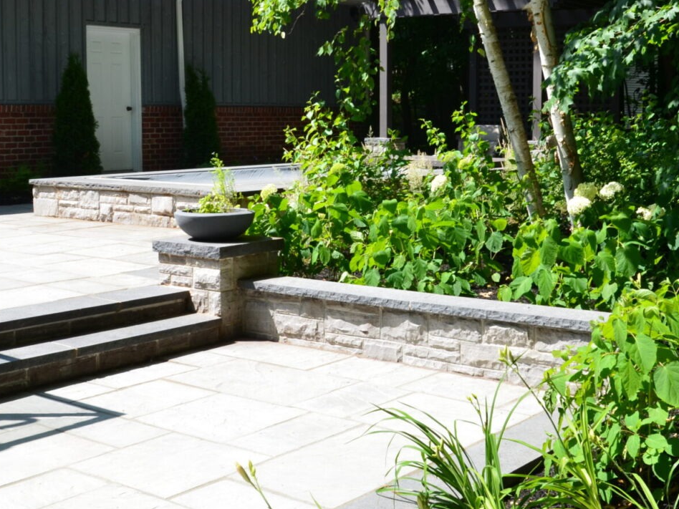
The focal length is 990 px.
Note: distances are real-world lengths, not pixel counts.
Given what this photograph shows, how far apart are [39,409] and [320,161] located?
2538mm

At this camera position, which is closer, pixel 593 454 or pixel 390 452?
pixel 593 454

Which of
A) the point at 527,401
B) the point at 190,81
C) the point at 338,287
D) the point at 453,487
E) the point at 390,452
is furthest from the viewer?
the point at 190,81

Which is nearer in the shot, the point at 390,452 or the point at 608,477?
the point at 608,477

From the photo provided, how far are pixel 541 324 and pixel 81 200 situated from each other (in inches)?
271

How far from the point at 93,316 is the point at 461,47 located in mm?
12188

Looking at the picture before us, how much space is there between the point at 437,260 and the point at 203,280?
4.58 ft

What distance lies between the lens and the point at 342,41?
21.8ft

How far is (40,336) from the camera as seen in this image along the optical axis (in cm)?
517

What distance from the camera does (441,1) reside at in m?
13.5

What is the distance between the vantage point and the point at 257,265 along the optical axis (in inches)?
232

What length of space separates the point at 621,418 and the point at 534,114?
3017 millimetres

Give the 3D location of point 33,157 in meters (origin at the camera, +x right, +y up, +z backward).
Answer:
(-4.05, 1.29, -13.47)

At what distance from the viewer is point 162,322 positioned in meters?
5.64

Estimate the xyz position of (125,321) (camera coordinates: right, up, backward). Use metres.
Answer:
(-1.17, -0.37, -5.58)

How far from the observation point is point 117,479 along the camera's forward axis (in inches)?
142

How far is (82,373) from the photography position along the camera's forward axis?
5087mm

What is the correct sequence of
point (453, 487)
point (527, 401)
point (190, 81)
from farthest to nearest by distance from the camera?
1. point (190, 81)
2. point (527, 401)
3. point (453, 487)

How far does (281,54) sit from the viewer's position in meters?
17.0

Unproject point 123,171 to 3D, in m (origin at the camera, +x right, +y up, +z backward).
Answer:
(-3.20, 1.24, -15.00)

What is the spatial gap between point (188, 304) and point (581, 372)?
3.28m

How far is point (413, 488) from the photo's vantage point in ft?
10.6

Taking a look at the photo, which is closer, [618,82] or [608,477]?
[608,477]
